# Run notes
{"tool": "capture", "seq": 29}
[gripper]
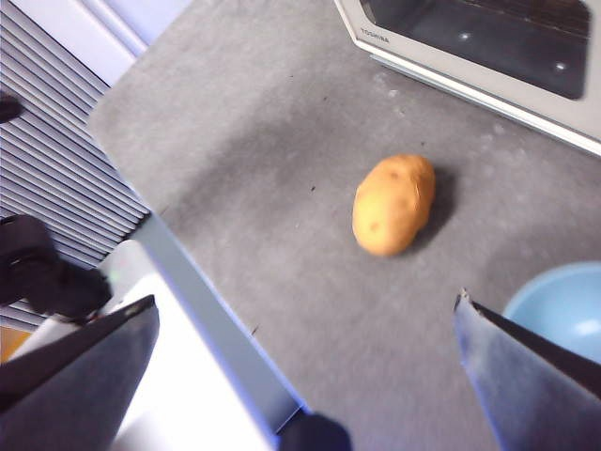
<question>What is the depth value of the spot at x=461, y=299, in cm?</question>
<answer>Close to 13.0 cm.</answer>
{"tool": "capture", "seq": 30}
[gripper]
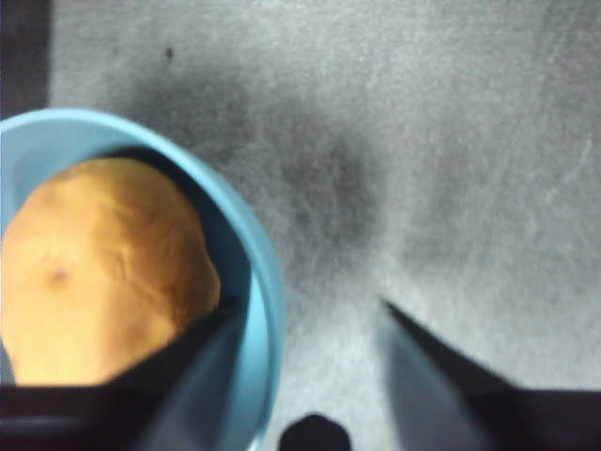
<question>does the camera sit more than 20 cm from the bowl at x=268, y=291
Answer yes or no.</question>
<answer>No.</answer>
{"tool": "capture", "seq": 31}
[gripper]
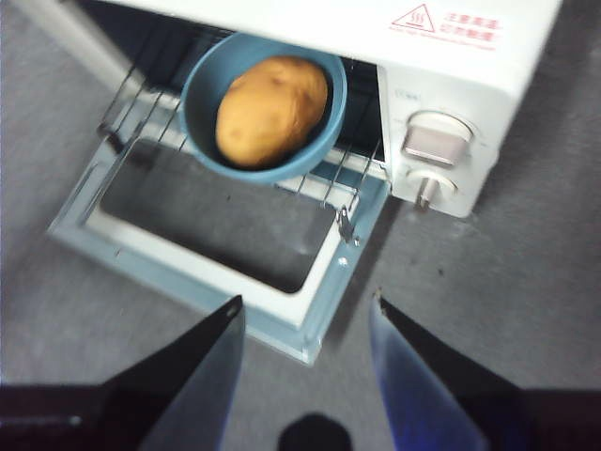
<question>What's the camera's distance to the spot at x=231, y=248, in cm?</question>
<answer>Roughly 41.3 cm from the viewpoint.</answer>
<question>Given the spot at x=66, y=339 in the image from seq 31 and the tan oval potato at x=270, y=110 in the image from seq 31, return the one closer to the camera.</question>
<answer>The tan oval potato at x=270, y=110 in the image from seq 31 is nearer.</answer>
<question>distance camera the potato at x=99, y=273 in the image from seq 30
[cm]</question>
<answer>Roughly 11.5 cm.</answer>
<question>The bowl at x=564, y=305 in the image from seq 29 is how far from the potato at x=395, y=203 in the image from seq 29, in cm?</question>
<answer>The distance is about 14.0 cm.</answer>
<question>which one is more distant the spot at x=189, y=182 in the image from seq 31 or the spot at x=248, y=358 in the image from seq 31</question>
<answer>The more distant is the spot at x=189, y=182 in the image from seq 31.</answer>
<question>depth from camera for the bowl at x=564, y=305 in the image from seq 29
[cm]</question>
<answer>Depth: 29.2 cm.</answer>
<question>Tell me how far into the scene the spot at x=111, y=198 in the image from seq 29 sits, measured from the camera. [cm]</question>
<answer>Roughly 155.8 cm from the viewpoint.</answer>
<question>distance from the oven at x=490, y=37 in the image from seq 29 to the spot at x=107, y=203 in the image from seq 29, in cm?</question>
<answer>Estimated: 151.2 cm.</answer>
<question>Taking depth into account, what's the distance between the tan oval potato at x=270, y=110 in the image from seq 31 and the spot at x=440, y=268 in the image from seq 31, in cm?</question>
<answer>Somewhere around 19.9 cm.</answer>
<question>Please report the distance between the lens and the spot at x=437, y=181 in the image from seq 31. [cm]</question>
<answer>Looks like 29.3 cm.</answer>
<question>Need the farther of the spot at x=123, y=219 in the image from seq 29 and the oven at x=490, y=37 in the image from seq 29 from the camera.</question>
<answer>The spot at x=123, y=219 in the image from seq 29, I'd say.</answer>
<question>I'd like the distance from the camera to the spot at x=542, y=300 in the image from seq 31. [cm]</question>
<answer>That's 34.0 cm.</answer>
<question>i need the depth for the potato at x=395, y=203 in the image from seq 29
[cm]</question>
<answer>Roughly 35.1 cm from the viewpoint.</answer>
